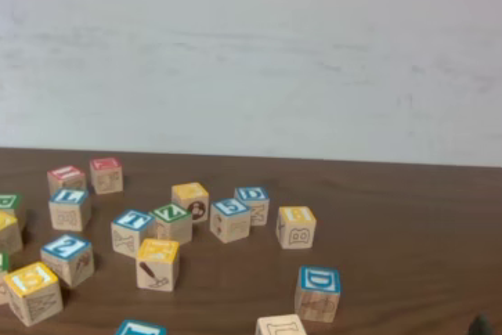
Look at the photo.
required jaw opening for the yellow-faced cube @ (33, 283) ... 4 centimeters
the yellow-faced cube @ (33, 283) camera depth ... 32 centimeters
